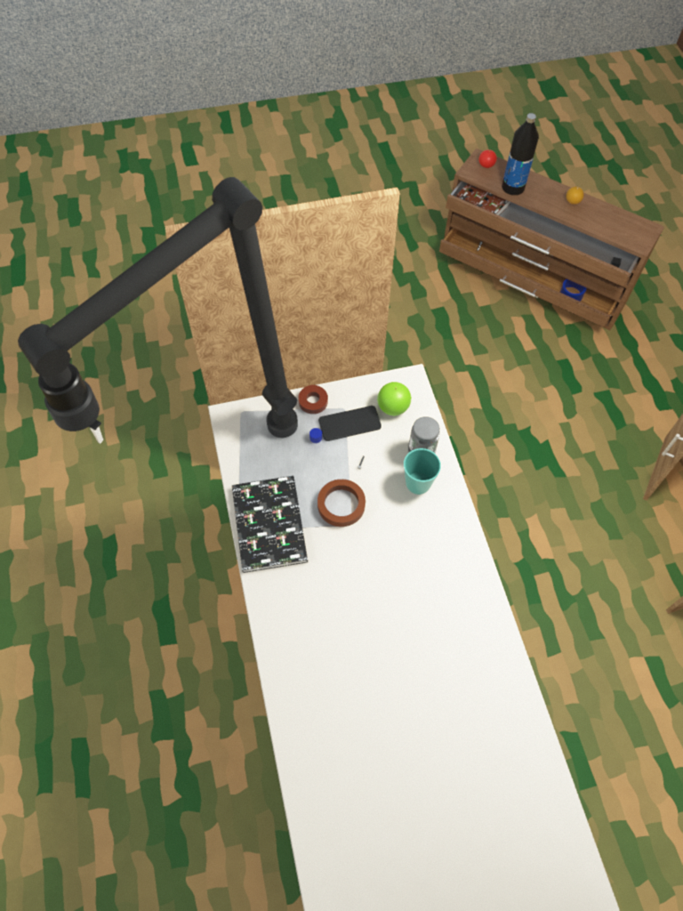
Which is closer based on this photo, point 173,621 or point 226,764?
point 226,764

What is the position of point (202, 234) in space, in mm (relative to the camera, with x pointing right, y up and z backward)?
(-214, 339, -1187)

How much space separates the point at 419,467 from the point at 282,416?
1.091 feet

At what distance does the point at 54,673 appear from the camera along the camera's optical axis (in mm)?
2457

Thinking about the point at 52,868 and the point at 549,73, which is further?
the point at 549,73

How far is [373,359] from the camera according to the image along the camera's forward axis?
2422mm

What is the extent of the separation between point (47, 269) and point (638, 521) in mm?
2571

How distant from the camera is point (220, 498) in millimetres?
2762

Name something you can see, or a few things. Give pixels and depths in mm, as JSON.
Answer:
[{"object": "book", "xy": [269, 524], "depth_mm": 1695}, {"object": "phone", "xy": [349, 423], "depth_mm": 1832}]

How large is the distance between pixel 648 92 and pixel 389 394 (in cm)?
304.2

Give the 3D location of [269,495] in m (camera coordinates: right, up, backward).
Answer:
(-0.160, -0.088, -1.730)

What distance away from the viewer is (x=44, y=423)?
2.909m

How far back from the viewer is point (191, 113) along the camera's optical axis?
3.775 metres

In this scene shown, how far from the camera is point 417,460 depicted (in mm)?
1738

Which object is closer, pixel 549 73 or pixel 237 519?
pixel 237 519

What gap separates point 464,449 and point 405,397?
1120 millimetres

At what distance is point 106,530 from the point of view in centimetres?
269.8

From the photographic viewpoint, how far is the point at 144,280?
3.870ft
